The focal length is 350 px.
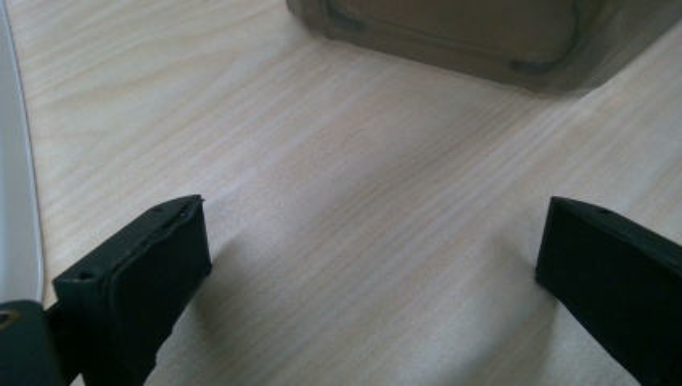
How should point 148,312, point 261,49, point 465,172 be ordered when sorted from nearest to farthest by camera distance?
1. point 148,312
2. point 465,172
3. point 261,49

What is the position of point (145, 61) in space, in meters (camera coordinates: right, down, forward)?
(-0.076, -0.051, 0.135)

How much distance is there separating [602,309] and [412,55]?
4.12 inches

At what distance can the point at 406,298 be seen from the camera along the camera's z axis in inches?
3.89

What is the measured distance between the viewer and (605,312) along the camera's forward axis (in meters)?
0.072

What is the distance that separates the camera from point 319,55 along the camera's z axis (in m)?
0.136

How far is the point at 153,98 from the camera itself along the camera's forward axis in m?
0.127

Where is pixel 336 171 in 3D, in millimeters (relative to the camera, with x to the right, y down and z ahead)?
(-1, -7, 115)

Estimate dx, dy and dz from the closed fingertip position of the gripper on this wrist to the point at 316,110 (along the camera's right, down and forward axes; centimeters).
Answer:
(-1.9, -3.7, 1.2)

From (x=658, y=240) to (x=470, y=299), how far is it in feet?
0.149

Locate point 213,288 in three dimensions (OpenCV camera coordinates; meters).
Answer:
(-0.037, 0.027, 0.099)

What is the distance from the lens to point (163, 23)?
0.144m

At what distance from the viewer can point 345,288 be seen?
3.93 inches

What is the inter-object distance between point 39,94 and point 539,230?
18.1cm

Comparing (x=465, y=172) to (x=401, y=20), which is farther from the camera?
(x=401, y=20)

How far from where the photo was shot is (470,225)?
108mm

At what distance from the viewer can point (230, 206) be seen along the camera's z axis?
4.32 inches

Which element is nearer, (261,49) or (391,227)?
(391,227)

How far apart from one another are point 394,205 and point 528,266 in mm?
43

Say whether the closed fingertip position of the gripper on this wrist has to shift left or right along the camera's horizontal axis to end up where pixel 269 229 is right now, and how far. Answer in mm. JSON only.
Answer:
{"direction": "left", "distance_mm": 31}

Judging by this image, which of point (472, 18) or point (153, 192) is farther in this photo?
point (472, 18)

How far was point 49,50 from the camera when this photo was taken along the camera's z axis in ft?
0.450

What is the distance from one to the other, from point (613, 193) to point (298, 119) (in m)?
0.108

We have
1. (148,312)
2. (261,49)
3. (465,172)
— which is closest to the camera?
(148,312)

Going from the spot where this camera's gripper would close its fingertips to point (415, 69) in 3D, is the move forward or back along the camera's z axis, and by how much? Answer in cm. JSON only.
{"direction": "forward", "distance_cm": 2.1}

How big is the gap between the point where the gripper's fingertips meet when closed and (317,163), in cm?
2.5

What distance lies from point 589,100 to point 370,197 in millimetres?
92
